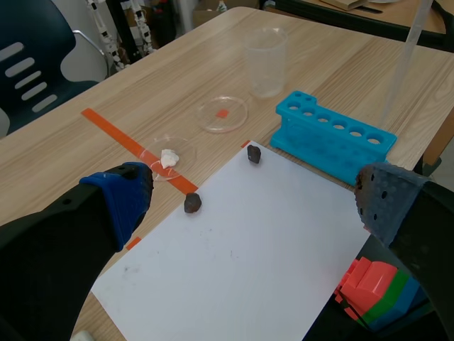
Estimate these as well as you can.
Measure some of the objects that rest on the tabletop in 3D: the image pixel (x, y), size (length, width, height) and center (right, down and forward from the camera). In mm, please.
- blue test tube rack: [338, 145], [145, 85, 74], [142, -46, 378] mm

